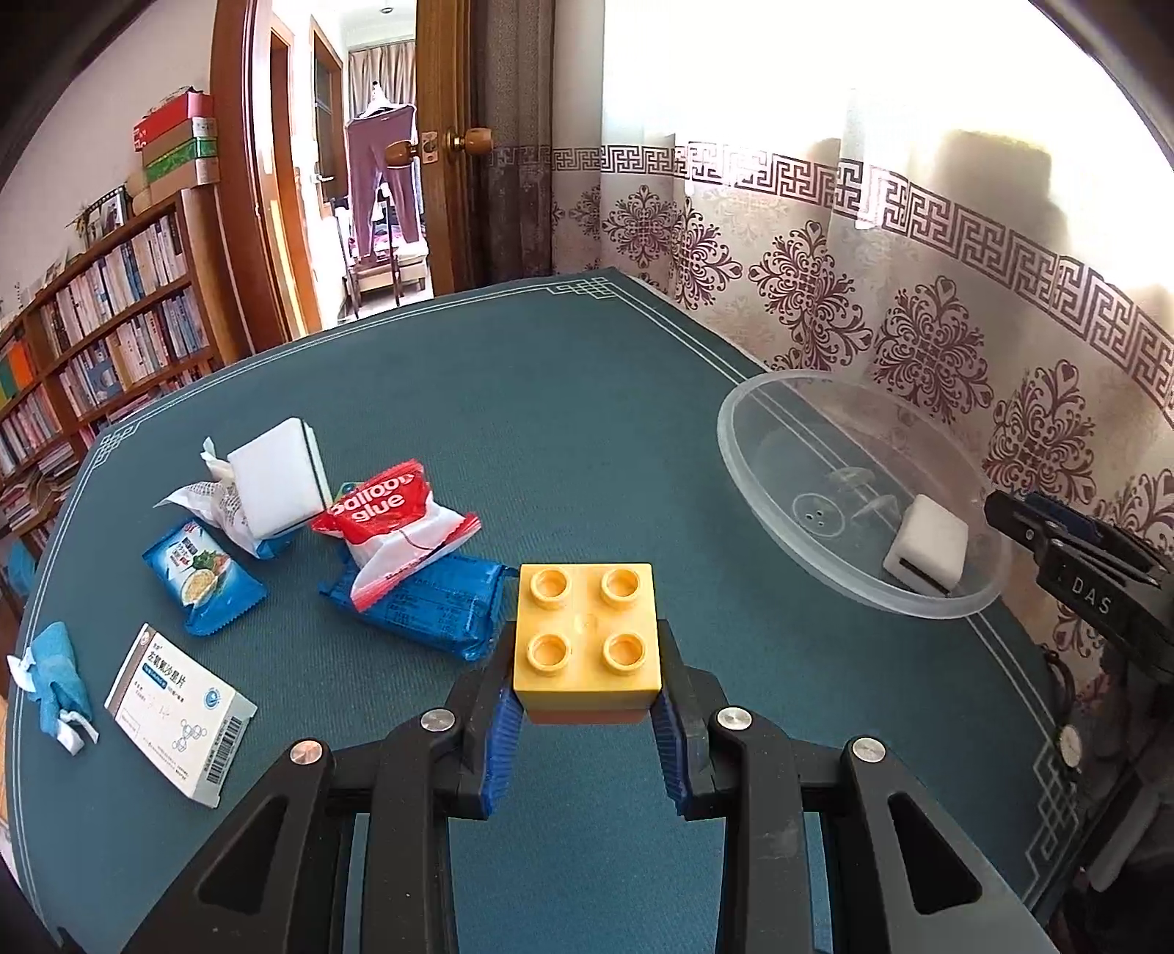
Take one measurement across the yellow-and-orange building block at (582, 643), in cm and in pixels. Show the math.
Actual size ~ 3.0 cm
Opposite edges: (516, 643), (657, 643)
Apparent size = 657 - 516 = 141 px
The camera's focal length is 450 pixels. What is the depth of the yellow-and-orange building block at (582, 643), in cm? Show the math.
Depth = focal length * actual size / apparent size = 450 * 3.0 / 141 = 9.6 cm
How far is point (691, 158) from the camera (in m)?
0.36
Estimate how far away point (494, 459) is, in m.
0.29
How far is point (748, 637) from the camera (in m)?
0.20
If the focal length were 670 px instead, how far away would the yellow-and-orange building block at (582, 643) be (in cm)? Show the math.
Depth = focal length * actual size / apparent size = 670 * 3.0 / 141 = 14.3 cm
